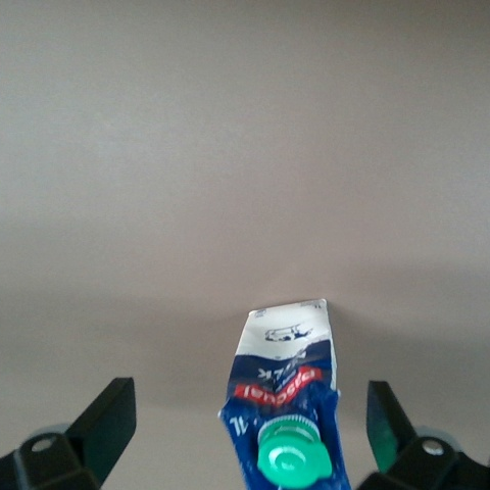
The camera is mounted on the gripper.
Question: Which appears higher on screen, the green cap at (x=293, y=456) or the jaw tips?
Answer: the jaw tips

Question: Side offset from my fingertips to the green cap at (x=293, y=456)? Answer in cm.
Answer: right: 1.7 centimetres

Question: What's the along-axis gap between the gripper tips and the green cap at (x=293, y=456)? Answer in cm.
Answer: about 1.7 centimetres

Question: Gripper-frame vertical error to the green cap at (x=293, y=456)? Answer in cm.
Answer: down: 4.2 centimetres

